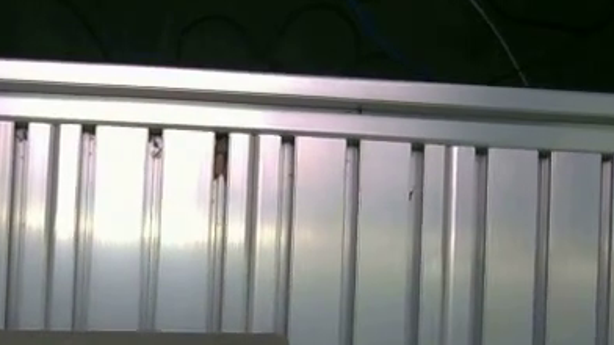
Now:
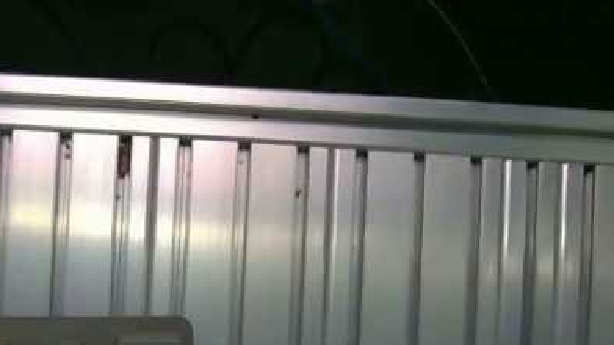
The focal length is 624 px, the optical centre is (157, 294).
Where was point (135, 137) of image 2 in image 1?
[232, 133]
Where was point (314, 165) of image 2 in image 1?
[429, 164]
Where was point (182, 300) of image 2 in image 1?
[286, 316]
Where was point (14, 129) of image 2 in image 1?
[98, 125]
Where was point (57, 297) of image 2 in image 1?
[147, 313]
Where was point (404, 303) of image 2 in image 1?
[529, 317]
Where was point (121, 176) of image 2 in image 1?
[216, 177]
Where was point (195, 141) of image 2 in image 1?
[298, 138]
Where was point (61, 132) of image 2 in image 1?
[151, 128]
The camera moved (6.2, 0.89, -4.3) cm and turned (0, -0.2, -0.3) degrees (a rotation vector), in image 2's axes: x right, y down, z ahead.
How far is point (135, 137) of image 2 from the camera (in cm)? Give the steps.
Same point in image 1: (232, 133)
Lens distortion: small
Without the rotation = (232, 133) rotated by (0, 0.2, 0.3) degrees = (235, 133)
Parallax in x = 235 - 135 = 100 px
Pixels from centre = 235 - 157 = 78 px
Depth = (focal length * move right - pixels from centre * move ahead) / parallax = (624 * 6.2 - 78 * (-4.3)) / 100 = (3868.8 - (-335.4)) / 100 = 4204.2 / 100 = 42.0 cm
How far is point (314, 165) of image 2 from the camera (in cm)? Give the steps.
Same point in image 1: (429, 164)
Lens distortion: small
Without the rotation = (429, 164) rotated by (0, 0.2, 0.3) degrees = (432, 165)
Parallax in x = 432 - 314 = 118 px
Pixels from centre = 432 - 157 = 275 px
Depth = (focal length * move right - pixels from centre * move ahead) / parallax = (624 * 6.2 - 275 * (-4.3)) / 118 = (3868.8 - (-1182.5)) / 118 = 5051.3 / 118 = 42.8 cm
